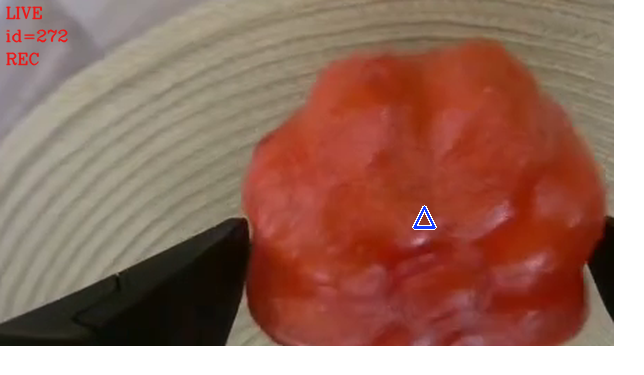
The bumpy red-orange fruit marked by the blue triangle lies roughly 1.3in from the fingertips.
